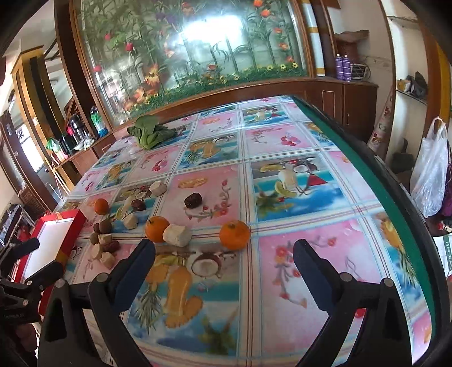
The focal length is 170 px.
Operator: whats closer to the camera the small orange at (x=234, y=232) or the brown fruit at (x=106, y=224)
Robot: Looks like the small orange.
